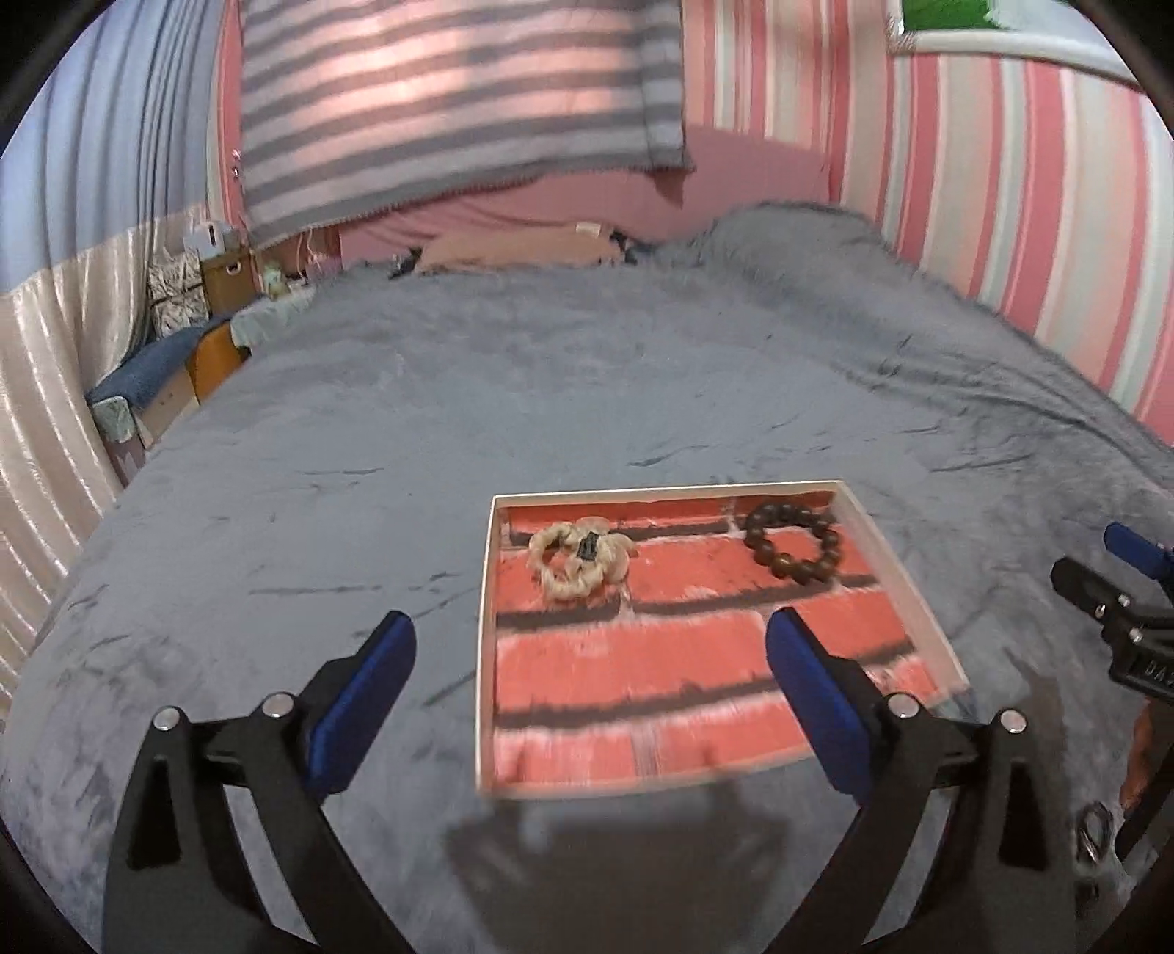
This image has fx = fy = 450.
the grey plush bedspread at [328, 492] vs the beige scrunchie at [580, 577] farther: grey plush bedspread
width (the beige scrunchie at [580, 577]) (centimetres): 7.6
